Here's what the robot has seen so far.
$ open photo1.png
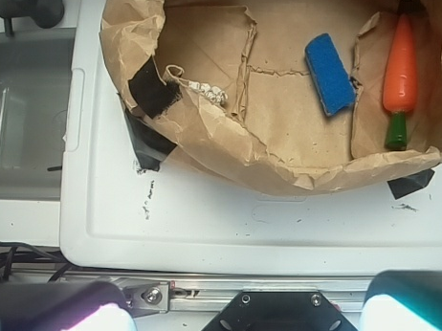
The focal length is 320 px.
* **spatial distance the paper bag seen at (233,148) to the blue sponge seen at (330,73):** 6.4 inches
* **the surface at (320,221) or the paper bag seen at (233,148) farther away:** the surface at (320,221)
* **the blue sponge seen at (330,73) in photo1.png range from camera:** 11.2 inches
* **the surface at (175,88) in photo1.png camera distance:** 7.3 inches
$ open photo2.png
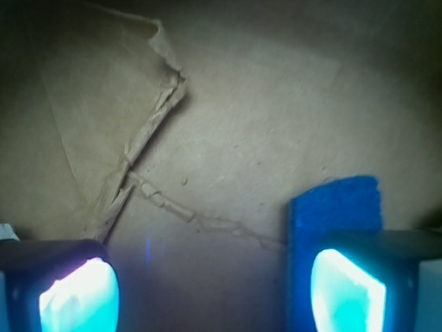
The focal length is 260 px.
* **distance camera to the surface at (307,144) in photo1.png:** 11.4 inches
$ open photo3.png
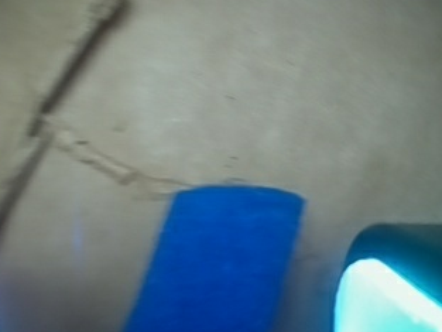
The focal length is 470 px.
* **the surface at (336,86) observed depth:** 4.4 inches
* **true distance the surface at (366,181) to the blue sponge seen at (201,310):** 1.9 inches
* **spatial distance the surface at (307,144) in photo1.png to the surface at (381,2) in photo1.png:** 6.3 inches
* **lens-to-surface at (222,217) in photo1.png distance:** 11.2 inches
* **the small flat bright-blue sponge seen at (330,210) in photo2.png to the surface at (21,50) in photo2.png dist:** 5.2 inches
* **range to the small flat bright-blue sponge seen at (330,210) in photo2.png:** 3.0 inches
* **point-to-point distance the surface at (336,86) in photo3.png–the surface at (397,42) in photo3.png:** 0.7 inches
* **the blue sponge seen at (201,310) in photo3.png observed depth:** 4.3 inches
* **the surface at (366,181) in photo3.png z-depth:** 4.4 inches
